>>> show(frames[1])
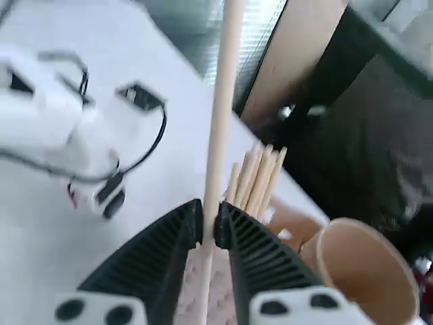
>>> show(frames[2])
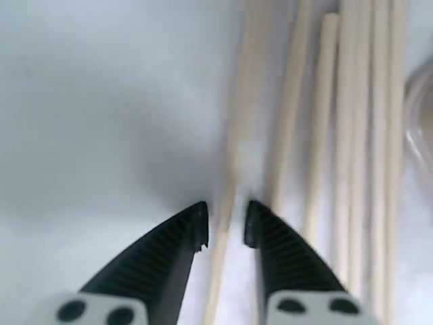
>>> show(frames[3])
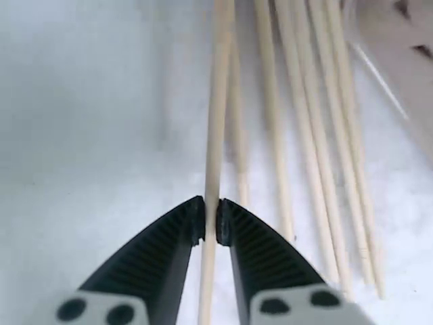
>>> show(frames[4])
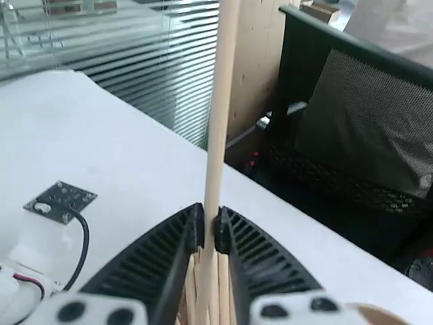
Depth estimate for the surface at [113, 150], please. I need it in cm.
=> 48.3 cm.
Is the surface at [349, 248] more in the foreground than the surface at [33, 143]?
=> Yes.
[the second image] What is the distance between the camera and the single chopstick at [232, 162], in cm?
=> 13.3 cm.
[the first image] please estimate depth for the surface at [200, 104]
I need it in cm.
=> 56.9 cm.
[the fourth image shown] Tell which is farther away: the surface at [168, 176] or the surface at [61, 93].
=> The surface at [61, 93].
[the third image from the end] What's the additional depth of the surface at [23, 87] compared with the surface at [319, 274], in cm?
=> 3.0 cm.
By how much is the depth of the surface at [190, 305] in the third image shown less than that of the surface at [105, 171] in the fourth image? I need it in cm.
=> 27.4 cm.
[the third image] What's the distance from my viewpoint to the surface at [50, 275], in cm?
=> 16.3 cm.
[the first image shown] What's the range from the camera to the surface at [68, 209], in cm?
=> 34.9 cm.
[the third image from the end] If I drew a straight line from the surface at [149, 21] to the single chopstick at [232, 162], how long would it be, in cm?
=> 6.4 cm.
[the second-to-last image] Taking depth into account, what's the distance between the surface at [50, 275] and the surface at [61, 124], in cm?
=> 8.2 cm.
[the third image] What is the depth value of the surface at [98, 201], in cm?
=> 15.4 cm.
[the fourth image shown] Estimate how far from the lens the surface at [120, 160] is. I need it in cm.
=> 46.9 cm.
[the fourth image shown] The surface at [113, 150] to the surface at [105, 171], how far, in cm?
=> 4.6 cm.
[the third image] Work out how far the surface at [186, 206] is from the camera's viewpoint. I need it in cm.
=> 12.2 cm.
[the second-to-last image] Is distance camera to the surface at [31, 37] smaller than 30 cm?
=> Yes.
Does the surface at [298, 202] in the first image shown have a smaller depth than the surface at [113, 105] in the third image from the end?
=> No.
